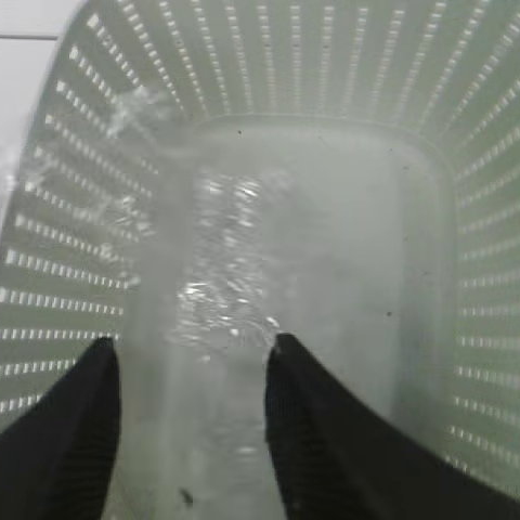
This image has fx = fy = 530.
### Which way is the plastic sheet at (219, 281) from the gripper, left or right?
Right.

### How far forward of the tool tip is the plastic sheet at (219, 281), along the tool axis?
101 millimeters.

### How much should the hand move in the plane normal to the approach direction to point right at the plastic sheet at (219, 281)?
14 millimeters to the right, 38 millimeters down.

